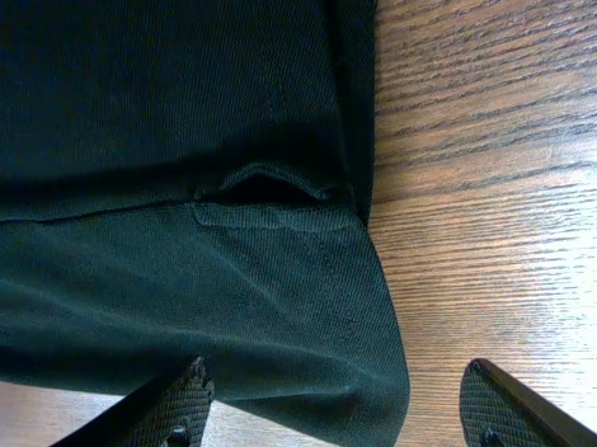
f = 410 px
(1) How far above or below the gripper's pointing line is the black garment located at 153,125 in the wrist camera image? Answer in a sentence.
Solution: Measured in the wrist cam image, the black garment located at 153,125's vertical distance from the end effector's aim line is 4.7 centimeters up.
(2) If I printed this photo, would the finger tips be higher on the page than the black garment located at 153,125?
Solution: No.
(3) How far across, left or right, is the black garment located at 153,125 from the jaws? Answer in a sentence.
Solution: I need to move sideways to line up with the black garment located at 153,125, and the move is 5.6 centimeters to the left.
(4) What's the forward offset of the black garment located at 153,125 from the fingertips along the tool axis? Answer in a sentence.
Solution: The remaining forward travel before the fingers are even with the black garment located at 153,125 is 5.7 centimeters.
